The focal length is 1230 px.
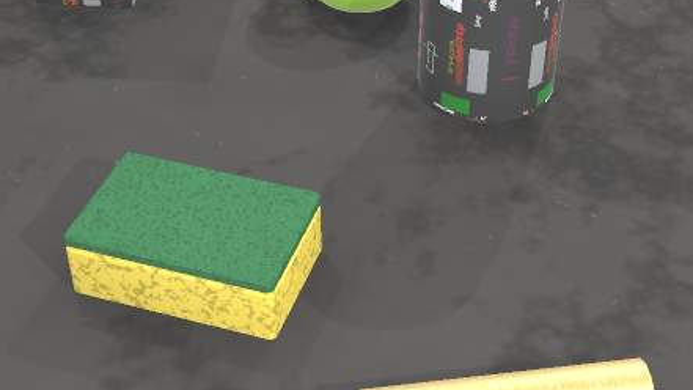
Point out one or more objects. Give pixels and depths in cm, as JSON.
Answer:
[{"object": "sponge", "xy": [195, 244], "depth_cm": 51.1}]

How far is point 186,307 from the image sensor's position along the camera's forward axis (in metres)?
0.52

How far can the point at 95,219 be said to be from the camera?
0.52 m

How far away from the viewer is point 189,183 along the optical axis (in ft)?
1.78

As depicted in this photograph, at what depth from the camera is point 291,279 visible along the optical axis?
20.42 inches

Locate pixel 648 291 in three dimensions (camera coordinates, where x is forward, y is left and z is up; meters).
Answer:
(0.538, -0.133, -0.042)

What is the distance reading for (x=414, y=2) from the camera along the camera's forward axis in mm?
722

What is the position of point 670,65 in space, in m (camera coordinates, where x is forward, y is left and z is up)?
(0.671, -0.178, 0.071)

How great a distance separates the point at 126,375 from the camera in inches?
19.77

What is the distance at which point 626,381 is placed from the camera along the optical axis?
1.524ft

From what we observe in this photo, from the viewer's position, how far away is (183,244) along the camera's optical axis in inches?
20.13
